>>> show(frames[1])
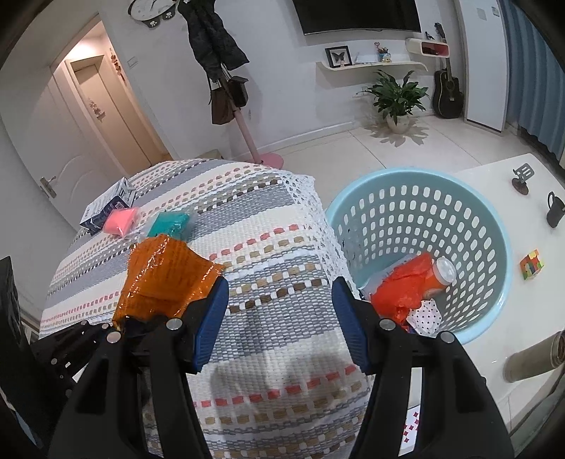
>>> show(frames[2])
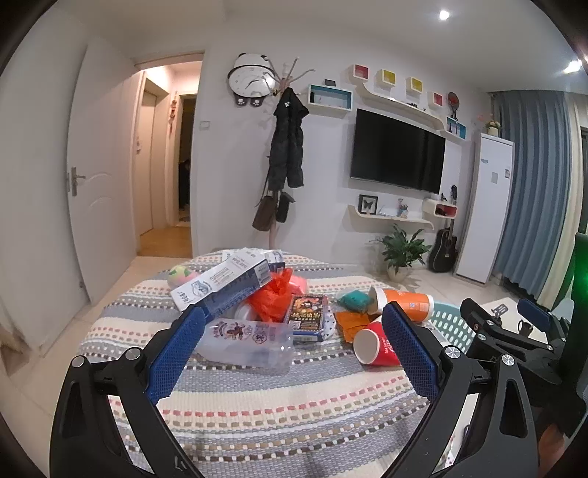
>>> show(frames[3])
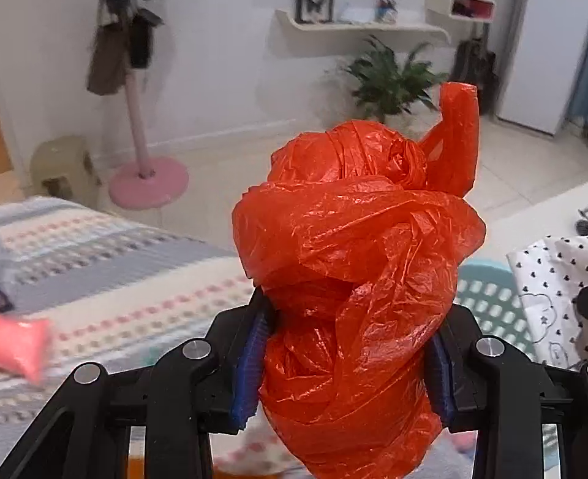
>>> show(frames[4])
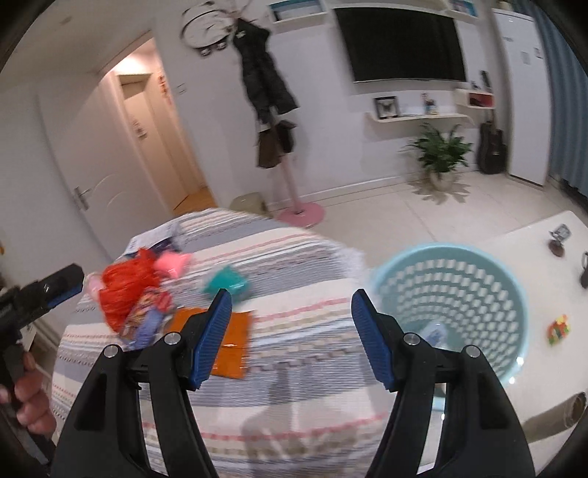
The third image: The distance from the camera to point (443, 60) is 194.6 cm.
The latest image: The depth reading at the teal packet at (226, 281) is 24.3 cm.
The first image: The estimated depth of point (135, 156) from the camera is 244.8 cm.
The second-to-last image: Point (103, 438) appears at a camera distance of 6.2 cm.
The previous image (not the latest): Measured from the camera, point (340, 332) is 8.6 cm away.
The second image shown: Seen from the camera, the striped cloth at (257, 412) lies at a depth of 18.9 cm.
